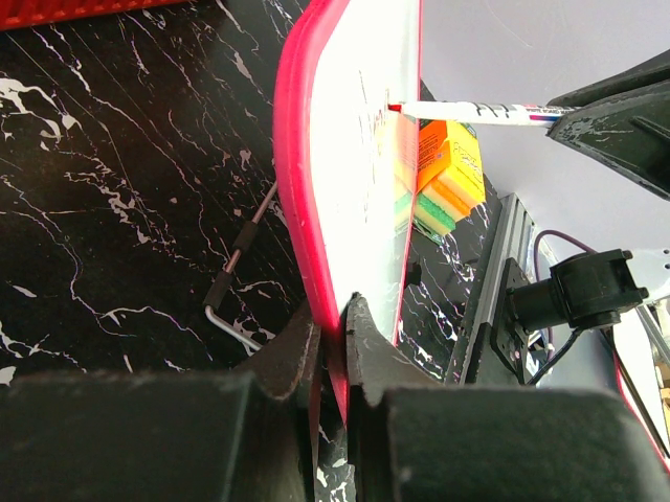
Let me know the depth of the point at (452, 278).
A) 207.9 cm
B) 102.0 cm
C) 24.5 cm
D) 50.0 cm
D

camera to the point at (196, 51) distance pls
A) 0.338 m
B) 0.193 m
A

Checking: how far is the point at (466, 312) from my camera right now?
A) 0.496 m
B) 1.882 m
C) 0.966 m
A

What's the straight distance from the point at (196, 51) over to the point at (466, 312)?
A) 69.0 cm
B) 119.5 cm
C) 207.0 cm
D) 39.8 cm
D

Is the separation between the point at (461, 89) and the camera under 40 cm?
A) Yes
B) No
B

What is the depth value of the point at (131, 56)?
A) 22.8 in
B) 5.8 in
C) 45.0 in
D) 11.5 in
D

